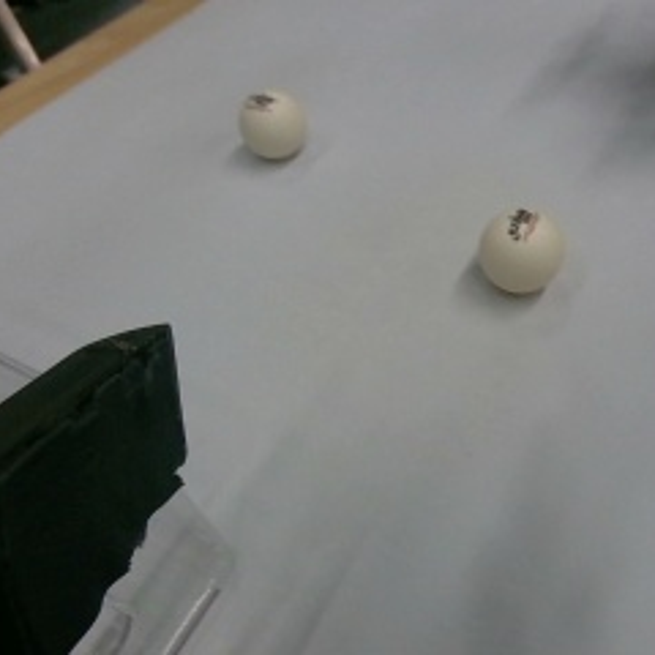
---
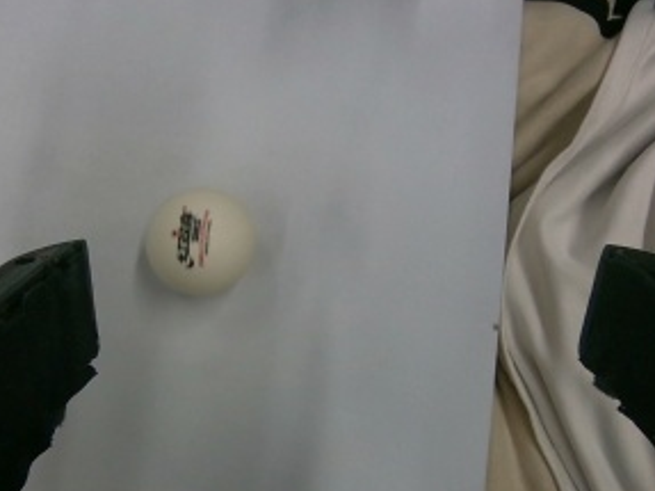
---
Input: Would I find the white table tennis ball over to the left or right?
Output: left
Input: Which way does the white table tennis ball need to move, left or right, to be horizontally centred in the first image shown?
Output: left
